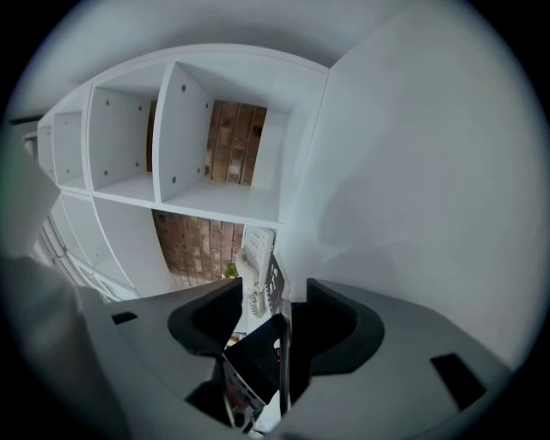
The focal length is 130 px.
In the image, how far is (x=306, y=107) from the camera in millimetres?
205

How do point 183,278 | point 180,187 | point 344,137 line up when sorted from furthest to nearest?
point 183,278
point 180,187
point 344,137

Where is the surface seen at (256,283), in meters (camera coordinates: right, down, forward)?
(-0.047, 0.160, 0.304)

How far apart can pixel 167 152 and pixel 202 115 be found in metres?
0.172

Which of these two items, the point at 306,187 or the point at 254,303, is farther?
the point at 254,303

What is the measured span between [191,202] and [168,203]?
44 mm

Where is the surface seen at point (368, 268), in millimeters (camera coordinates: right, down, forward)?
(58, 31, 68)

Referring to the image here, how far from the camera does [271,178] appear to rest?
433 millimetres

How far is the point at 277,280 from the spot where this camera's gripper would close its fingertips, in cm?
11.9

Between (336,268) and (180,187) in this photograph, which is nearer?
(336,268)

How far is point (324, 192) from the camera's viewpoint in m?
0.132

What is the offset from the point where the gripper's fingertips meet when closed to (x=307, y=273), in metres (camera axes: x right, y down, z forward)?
(0.043, 0.008, 0.030)

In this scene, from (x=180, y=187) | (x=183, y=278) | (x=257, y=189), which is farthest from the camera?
(x=183, y=278)

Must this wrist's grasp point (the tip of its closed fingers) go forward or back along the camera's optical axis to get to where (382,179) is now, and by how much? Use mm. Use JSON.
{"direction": "back", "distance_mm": 40}

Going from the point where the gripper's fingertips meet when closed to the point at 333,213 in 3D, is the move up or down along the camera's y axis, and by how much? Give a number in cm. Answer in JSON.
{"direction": "up", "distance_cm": 5.8}

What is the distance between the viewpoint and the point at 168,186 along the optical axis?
0.213 m

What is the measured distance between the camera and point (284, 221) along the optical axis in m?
0.242

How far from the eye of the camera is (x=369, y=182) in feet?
0.253

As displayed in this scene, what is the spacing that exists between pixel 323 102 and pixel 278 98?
156 millimetres

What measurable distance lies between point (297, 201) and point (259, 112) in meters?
0.426

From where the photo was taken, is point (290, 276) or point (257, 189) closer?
point (290, 276)

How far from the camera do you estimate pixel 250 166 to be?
493 millimetres

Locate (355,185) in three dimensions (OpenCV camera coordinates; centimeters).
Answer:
(6.2, -2.6, 9.1)

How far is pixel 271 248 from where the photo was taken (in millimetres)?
304

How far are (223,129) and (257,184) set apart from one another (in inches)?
10.06

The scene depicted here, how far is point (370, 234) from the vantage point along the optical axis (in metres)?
0.072

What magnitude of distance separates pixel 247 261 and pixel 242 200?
0.187 m
